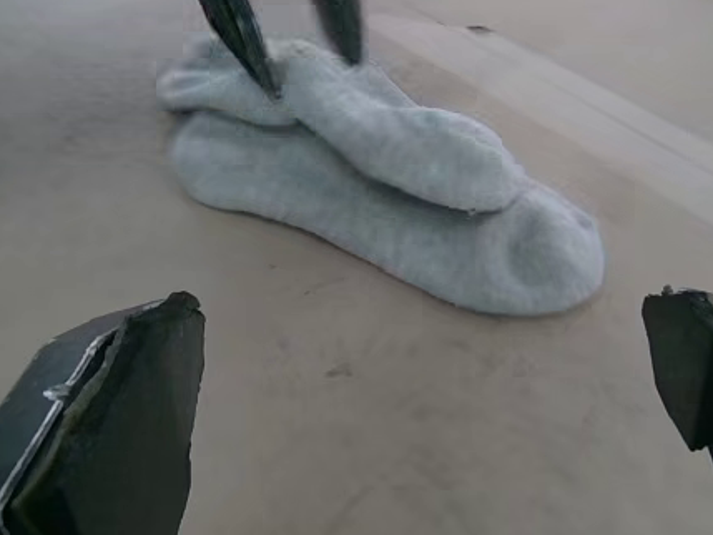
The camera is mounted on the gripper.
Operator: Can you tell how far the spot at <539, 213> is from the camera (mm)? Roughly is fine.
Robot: 260 mm
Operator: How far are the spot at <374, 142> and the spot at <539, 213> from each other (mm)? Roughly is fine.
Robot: 72 mm
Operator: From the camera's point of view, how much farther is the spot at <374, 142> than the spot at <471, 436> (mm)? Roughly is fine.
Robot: 50 mm
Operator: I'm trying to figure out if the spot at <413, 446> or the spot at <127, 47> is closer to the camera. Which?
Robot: The spot at <413, 446>
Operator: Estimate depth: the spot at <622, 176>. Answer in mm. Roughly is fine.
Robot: 298 mm
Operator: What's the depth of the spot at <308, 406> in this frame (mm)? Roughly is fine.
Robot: 208 mm
